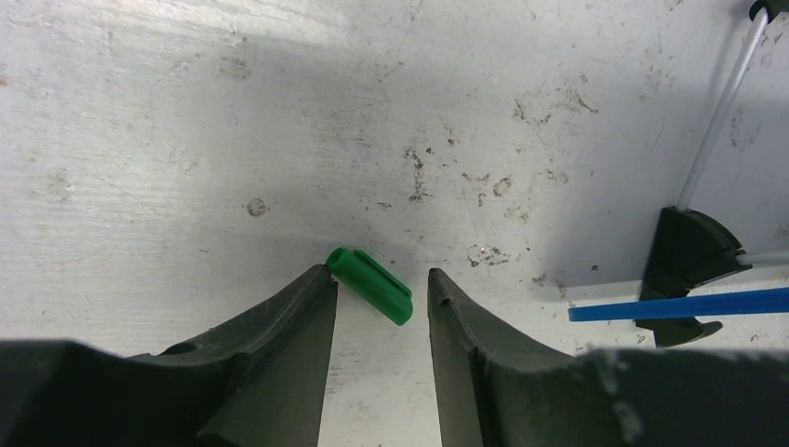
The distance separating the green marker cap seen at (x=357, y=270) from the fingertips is 1 cm.
